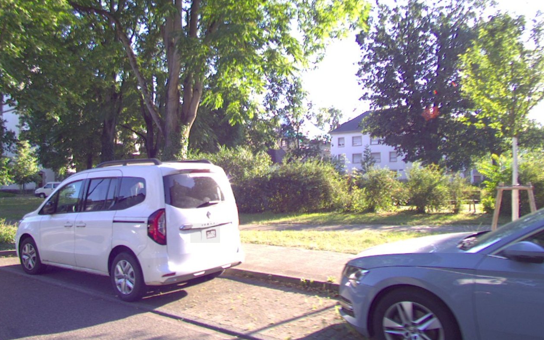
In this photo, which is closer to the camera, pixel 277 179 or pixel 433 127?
pixel 277 179

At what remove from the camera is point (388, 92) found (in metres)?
53.3

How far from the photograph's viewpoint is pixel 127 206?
5.52m

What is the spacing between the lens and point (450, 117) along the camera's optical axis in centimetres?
6242

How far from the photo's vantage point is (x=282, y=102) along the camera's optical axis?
2669cm

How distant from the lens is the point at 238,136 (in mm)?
31403

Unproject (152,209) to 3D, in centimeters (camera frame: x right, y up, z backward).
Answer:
(-150, -49, -524)

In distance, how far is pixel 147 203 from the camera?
532 cm

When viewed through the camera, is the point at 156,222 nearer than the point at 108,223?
Yes

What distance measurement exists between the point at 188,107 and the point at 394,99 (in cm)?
3709

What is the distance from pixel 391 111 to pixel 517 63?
45.1m

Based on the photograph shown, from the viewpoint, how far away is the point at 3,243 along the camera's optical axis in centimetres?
907

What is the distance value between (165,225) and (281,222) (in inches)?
354

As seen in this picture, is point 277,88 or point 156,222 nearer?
point 156,222

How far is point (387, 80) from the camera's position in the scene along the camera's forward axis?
51.7 m

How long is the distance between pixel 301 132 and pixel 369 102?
1998cm

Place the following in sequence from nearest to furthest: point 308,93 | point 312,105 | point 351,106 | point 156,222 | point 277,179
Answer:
point 156,222
point 277,179
point 308,93
point 312,105
point 351,106

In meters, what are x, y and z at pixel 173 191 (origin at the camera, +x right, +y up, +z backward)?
(-1.27, -0.27, -5.36)

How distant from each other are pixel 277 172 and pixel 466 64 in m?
8.48

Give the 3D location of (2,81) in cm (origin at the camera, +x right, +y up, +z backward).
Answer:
(-616, 198, -918)

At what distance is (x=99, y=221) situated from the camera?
18.7ft

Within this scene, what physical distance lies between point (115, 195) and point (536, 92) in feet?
27.9

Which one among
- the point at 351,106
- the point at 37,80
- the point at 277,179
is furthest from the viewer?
the point at 351,106
